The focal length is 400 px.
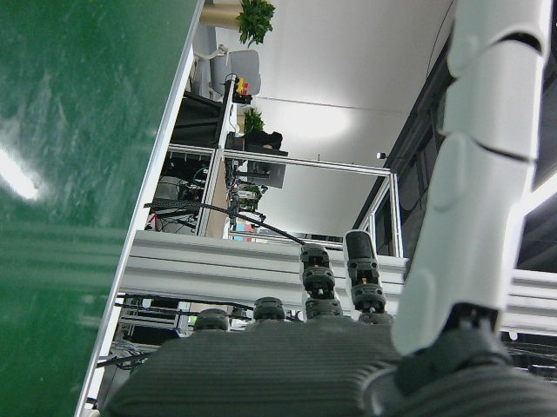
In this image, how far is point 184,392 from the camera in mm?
91

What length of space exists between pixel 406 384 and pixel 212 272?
325 millimetres

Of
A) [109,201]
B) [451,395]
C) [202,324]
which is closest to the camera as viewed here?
[451,395]

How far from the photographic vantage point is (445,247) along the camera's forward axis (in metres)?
0.109

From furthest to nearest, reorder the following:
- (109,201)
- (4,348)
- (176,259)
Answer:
1. (176,259)
2. (109,201)
3. (4,348)

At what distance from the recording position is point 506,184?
0.359 feet

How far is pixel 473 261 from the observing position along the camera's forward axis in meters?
0.097

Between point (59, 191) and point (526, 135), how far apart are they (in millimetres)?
182

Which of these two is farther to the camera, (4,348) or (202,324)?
(202,324)

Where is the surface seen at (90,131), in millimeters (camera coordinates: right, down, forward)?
(-96, -41, 205)

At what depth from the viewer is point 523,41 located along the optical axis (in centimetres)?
11.4

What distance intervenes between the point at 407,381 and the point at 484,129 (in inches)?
2.77

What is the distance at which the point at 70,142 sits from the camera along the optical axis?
0.603 feet

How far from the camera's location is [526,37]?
11.4 centimetres

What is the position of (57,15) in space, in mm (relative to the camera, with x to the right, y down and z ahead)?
(-86, -76, 156)

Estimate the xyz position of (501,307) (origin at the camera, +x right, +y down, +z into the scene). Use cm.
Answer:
(5.3, 2.3, 9.5)

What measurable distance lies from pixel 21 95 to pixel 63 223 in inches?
2.83

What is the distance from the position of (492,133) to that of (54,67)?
15.8 centimetres

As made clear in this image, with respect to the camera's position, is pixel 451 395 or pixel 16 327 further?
pixel 16 327

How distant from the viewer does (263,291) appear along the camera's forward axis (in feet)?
1.318

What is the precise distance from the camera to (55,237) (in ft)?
0.608
